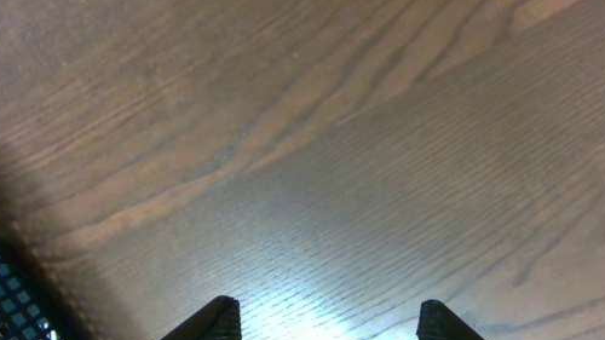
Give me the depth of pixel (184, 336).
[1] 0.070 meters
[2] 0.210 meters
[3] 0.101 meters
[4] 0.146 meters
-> 1
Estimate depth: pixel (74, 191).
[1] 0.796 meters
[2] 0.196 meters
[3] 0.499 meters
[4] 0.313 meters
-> 4
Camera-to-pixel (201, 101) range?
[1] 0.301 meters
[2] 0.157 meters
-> 1
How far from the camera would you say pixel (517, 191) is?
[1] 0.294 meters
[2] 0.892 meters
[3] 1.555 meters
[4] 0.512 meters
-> 1
